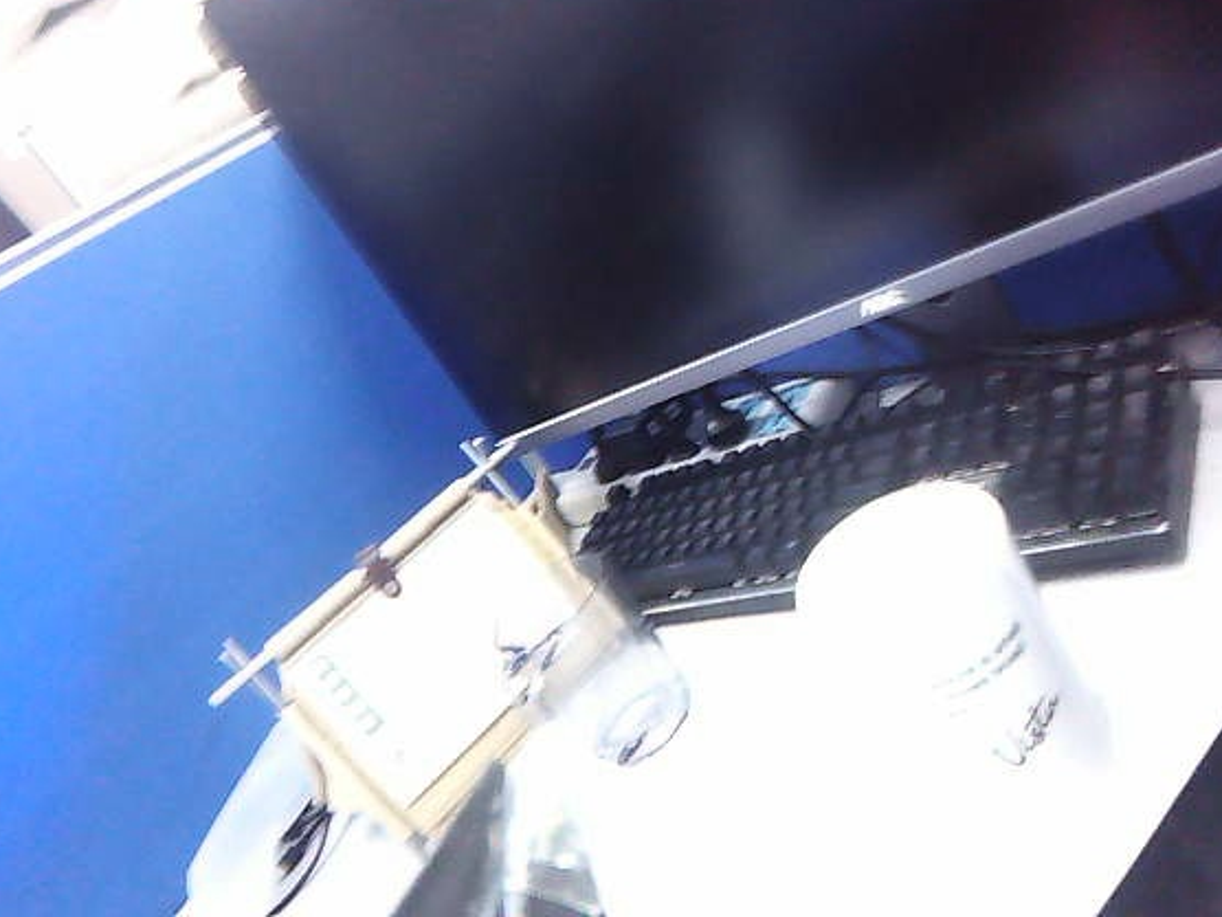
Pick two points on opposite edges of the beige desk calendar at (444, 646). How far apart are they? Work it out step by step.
Physical size ≈ 20.9 cm
Opposite edges: (319, 769), (559, 536)
Apparent size = sqrt((559 - 319)^2 + (769 - 536)^2) = 334 px
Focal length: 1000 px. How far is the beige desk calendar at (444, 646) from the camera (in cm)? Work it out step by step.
Depth = focal length * physical size / apparent size = 1000 * 20.9 / 334 = 62.6 cm
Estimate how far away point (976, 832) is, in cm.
40.5
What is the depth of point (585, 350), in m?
0.662
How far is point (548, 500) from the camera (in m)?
0.899
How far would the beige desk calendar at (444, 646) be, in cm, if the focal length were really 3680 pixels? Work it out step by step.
Depth = focal length * physical size / apparent size = 3680 * 20.9 / 334 = 230.3 cm
